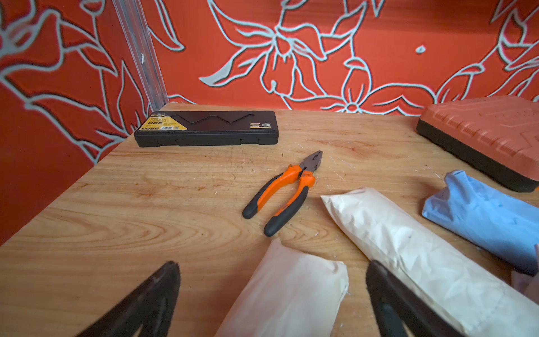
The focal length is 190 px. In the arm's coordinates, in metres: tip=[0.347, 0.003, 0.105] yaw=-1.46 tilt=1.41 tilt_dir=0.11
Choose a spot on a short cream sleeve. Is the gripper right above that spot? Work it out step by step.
Short cream sleeve: pixel (287, 295)
Spot straight below the gripper: (271, 308)
Offset right in the picture ≈ 0.011 m
Offset up in the picture ≈ 0.007 m
Picture right, in the arm's axes = (cos(yaw), sin(yaw)) = (cos(-1.46), sin(-1.46)) = (0.111, -0.994)
Picture up, in the arm's axes = (-sin(yaw), cos(yaw)) = (0.994, 0.111)
Move = offset right * picture right + offset up * picture up = 0.011 * (0.111, -0.994) + 0.007 * (0.994, 0.111) = (0.008, -0.010) m
New position = tip + move = (0.347, 0.003) + (0.008, -0.010) = (0.355, -0.007) m
Length of the move = sqrt(0.008^2 + (-0.010)^2) = 0.013 m
Lined up (within 0.02 m)? 0.013 < 0.02, so yes
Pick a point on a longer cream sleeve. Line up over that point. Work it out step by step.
Longer cream sleeve: pixel (408, 247)
Spot straight below the gripper: (271, 308)
Offset right in the picture ≈ 0.112 m
Offset up in the picture ≈ 0.040 m
Picture right, in the arm's axes = (cos(yaw), sin(yaw)) = (cos(-1.46), sin(-1.46)) = (0.111, -0.994)
Picture up, in the arm's axes = (-sin(yaw), cos(yaw)) = (0.994, 0.111)
Move = offset right * picture right + offset up * picture up = 0.112 * (0.111, -0.994) + 0.040 * (0.994, 0.111) = (0.052, -0.107) m
New position = tip + move = (0.347, 0.003) + (0.052, -0.107) = (0.399, -0.104) m
Length of the move = sqrt(0.052^2 + (-0.107)^2) = 0.119 m
Lined up already (within 0.02 m)? 0.119 >= 0.02, so no
